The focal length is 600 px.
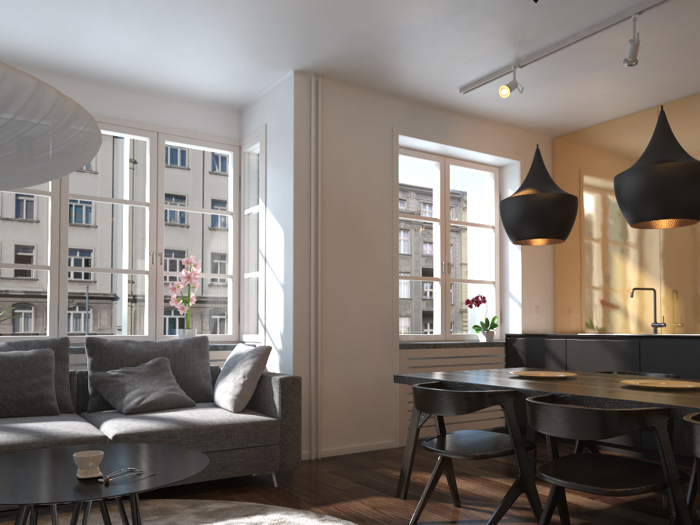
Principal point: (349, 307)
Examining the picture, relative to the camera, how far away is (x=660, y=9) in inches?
138

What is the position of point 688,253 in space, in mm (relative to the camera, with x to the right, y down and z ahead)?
(2680, -428, 4793)

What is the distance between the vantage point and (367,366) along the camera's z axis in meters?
4.63

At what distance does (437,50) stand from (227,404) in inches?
105

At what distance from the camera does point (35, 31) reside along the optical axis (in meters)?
3.77

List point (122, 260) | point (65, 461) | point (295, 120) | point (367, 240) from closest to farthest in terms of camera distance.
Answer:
1. point (65, 461)
2. point (295, 120)
3. point (367, 240)
4. point (122, 260)

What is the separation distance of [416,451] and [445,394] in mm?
2070

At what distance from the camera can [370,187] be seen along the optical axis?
469 centimetres

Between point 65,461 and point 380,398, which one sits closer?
point 65,461

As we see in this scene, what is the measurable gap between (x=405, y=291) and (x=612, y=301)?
176 ft

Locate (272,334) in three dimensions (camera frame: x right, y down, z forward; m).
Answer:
(-0.59, 0.20, 4.56)

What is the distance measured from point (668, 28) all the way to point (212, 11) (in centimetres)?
277

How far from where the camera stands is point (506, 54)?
4.08 m

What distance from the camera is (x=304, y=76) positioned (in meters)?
4.39

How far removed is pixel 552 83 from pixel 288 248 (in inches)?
92.7

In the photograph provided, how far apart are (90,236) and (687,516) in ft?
188

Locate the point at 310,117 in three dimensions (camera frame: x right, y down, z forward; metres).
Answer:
(-0.29, -1.39, 4.41)

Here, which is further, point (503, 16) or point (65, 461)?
point (503, 16)

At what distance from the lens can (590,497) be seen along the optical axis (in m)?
3.37

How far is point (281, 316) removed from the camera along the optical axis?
4.45 m

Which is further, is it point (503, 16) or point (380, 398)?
point (380, 398)

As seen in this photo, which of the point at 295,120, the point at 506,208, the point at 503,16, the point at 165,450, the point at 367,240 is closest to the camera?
the point at 165,450

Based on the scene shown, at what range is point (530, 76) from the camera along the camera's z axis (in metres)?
4.45
